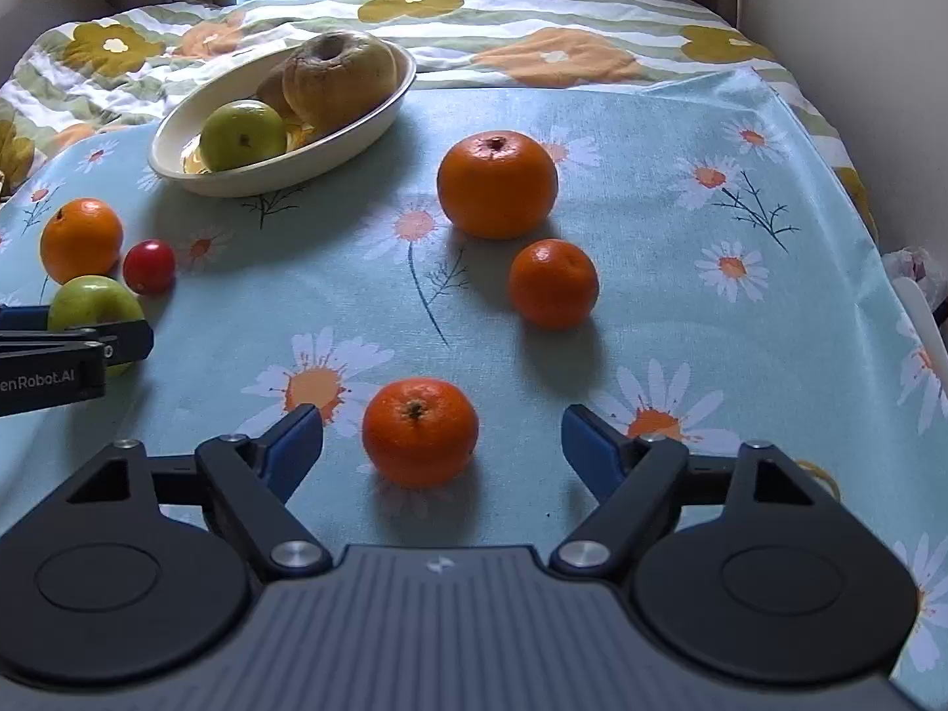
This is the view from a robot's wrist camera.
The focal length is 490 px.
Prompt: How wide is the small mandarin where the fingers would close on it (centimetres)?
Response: About 3.8cm

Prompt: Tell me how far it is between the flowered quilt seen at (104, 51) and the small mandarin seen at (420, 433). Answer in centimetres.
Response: About 145.2cm

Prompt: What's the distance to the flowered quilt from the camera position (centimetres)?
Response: About 99.8cm

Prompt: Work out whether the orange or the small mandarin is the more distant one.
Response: The orange

